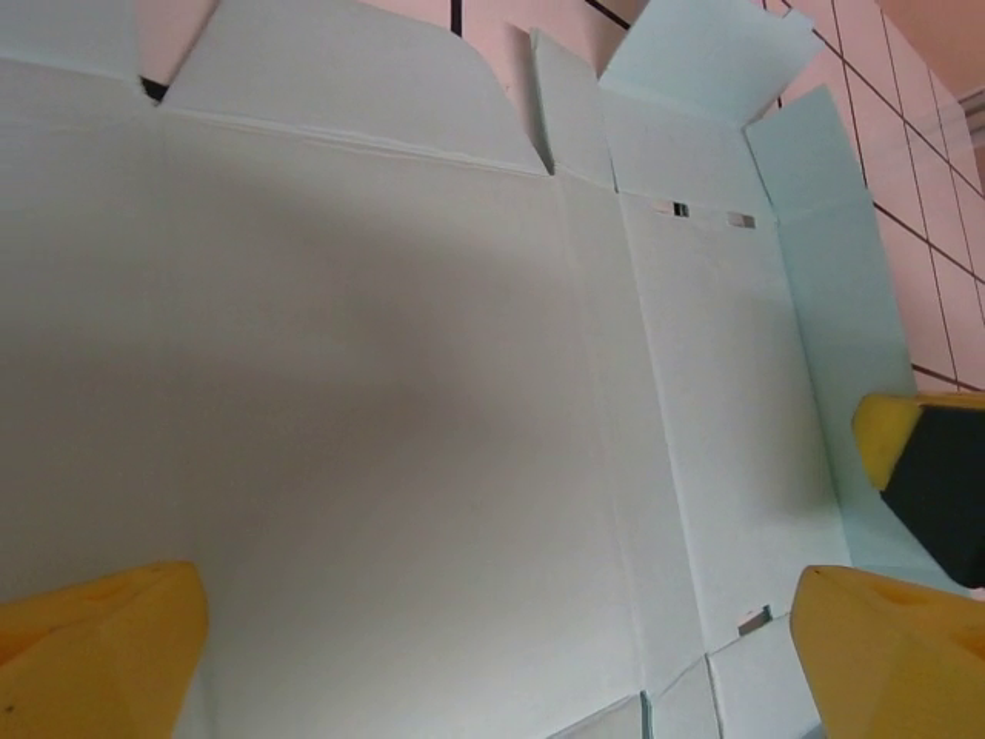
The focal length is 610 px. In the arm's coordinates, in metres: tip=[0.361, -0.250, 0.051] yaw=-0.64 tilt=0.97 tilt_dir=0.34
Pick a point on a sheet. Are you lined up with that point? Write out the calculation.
Sheet: at (385, 385)
Where the gripper would land if lowered vertically: (368, 584)
Gap right in the picture ≈ 0.001 m
Gap up in the picture ≈ 0.042 m
Picture right, in the arm's axes = (cos(yaw), sin(yaw)) = (cos(-0.64), sin(-0.64)) = (0.802, -0.597)
Picture up, in the arm's axes = (-sin(yaw), cos(yaw)) = (0.597, 0.802)
Move = gap right × picture right + gap up × picture up = 0.001 × (0.802, -0.597) + 0.042 × (0.597, 0.802) = (0.026, 0.033) m
New position = tip + move = (0.361, -0.250) + (0.026, 0.033) = (0.387, -0.217) m
Distance to move = √(0.026² + 0.033²) = 0.042 m
Lined up (within 0.02 m)? 0.042 ≥ 0.02, so no
